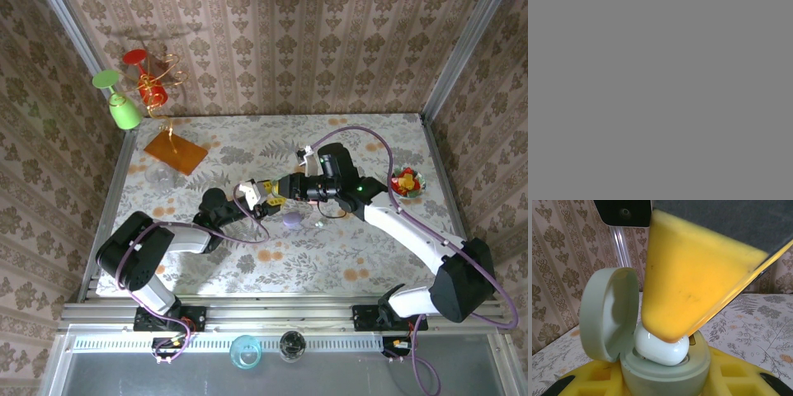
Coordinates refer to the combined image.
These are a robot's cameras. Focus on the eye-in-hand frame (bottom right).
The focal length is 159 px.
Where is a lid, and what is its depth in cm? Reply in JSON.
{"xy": [607, 314], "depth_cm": 7.1}
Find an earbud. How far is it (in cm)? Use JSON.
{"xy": [662, 350], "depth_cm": 5.7}
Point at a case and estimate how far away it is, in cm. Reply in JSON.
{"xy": [666, 373], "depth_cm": 5.3}
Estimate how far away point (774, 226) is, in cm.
4.0
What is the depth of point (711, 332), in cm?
41.3
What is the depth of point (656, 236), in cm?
4.4
